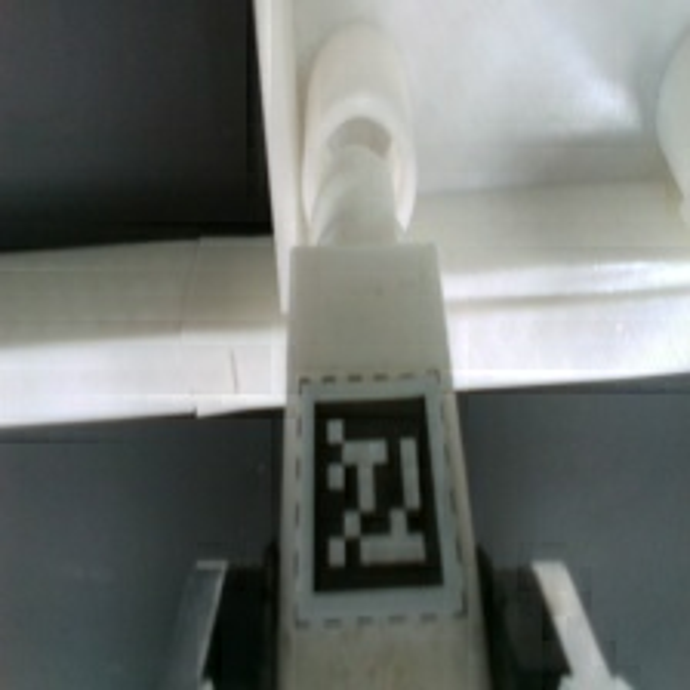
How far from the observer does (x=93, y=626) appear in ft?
0.923

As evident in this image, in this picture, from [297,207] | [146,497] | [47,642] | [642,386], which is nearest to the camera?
[297,207]

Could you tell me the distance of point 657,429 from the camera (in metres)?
0.225

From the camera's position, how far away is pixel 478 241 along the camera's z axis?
0.533 ft

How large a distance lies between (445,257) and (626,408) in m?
0.115

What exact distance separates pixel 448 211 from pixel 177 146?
3.70 inches

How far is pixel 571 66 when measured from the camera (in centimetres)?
15.7

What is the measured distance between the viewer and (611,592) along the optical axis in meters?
0.277

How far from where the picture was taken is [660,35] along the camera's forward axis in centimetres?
15.3

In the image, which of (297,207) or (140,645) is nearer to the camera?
(297,207)

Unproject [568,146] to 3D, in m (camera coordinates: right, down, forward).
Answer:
(0.075, -0.037, 0.168)

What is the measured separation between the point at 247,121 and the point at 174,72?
0.024 m

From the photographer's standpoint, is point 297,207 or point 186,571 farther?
point 186,571

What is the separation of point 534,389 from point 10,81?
8.17 inches

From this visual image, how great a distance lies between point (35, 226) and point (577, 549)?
0.263 meters

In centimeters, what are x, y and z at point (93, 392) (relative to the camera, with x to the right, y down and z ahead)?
(-8.7, 1.0, 16.7)

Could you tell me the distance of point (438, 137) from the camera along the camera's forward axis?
0.166m

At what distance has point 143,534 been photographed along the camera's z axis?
24.9cm

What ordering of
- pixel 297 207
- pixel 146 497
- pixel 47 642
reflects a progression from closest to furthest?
pixel 297 207 → pixel 146 497 → pixel 47 642

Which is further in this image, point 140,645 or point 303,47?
point 140,645

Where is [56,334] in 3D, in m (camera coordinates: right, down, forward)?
(-0.097, -0.001, 0.162)

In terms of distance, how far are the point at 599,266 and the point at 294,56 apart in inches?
4.06

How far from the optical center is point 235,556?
0.257m
